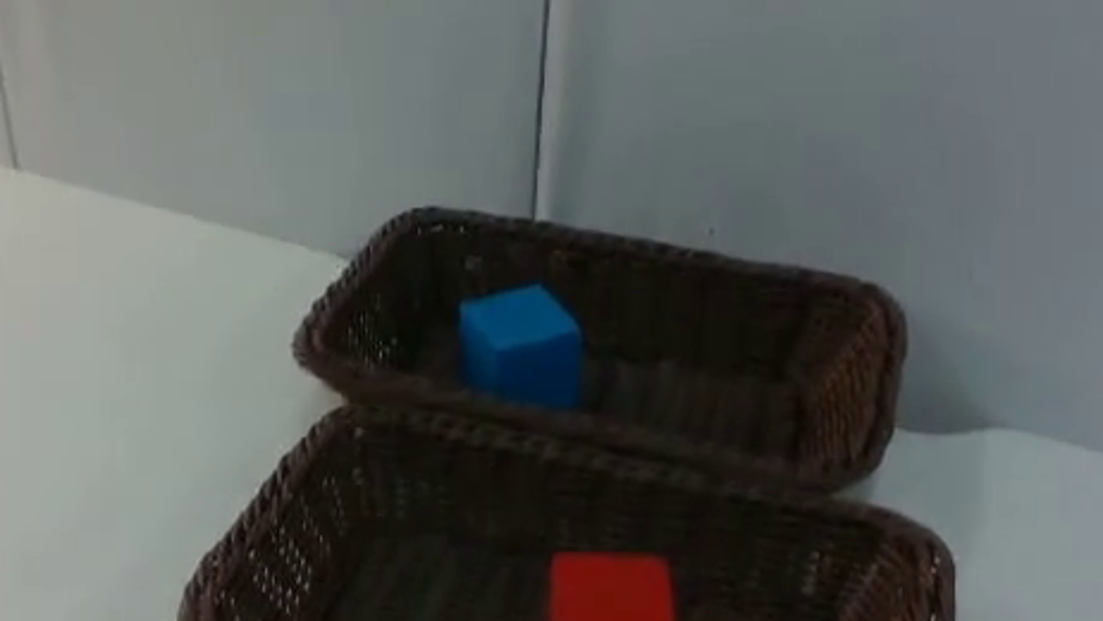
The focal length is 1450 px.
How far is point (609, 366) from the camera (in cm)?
82.0
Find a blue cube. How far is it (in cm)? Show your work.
Position in the image: (521, 340)
Endpoints: (461, 346), (581, 346)
Apparent size = 581 − 461 = 120 px
True size ≈ 6.2 cm
Depth = focal length × true size / apparent size = 1450 × 6.2 / 120 = 74.9 cm
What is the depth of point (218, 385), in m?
0.829
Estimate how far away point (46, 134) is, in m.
1.015
